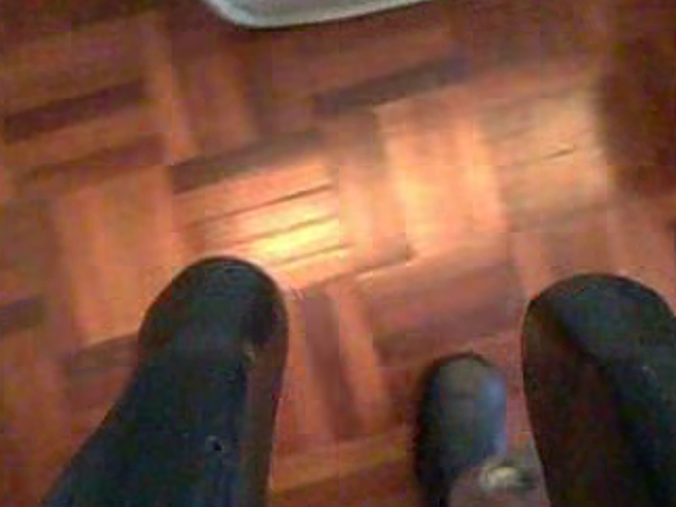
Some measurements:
nearer the camera? the parquet floor at (361,164) or the point at (670,363)
(A) the point at (670,363)
(B) the parquet floor at (361,164)
Answer: A
Could you tell me how far apart the point at (589,170) and the parquet floor at (361,164) really are?
(A) 10.8 centimetres
(B) 17.4 centimetres
Answer: B
Report the depth value at the point at (63,359).
(A) 124.5 centimetres
(B) 238.1 centimetres
(C) 34.0 centimetres
(D) 65.1 centimetres
Answer: D
